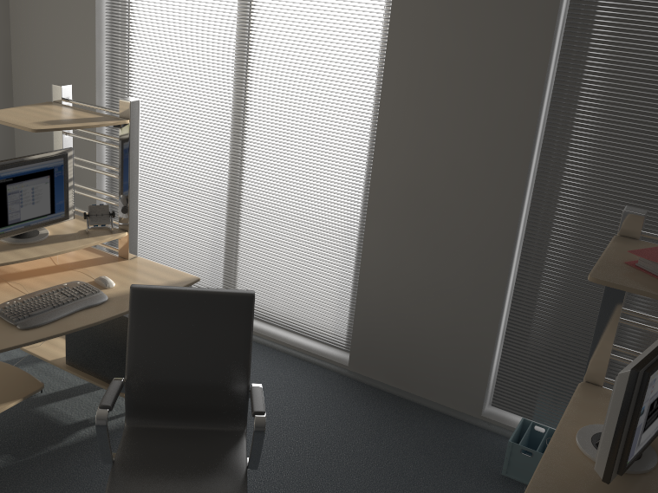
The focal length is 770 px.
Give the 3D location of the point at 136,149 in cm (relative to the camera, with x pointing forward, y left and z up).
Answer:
(377, 96, 48)

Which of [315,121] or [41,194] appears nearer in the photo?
[41,194]

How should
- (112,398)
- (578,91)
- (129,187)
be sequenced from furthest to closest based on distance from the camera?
1. (129,187)
2. (578,91)
3. (112,398)

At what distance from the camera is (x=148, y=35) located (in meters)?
4.63

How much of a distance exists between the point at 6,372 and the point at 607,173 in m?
2.99

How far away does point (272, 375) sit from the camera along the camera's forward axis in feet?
14.6

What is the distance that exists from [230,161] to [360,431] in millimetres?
1764

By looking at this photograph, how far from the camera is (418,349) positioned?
4.27m

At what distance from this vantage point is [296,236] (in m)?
4.52

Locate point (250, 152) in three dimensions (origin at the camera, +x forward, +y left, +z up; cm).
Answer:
(450, 46, 55)

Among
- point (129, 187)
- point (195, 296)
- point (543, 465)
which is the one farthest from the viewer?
point (129, 187)

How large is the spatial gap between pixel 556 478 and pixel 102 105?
12.3 ft

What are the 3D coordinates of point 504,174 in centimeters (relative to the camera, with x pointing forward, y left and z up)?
(376, -84, 35)

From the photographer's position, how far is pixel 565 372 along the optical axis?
3.97 meters

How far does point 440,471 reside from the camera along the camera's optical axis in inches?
149

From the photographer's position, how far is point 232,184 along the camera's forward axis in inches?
183

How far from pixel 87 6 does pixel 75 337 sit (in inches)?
84.3

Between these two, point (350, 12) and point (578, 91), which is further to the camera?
point (350, 12)

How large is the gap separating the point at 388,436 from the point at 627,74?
2.08 m

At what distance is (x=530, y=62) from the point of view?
3.55 m

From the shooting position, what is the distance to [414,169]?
3976mm

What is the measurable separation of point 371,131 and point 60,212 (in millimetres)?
1698

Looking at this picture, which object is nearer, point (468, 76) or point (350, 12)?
point (468, 76)
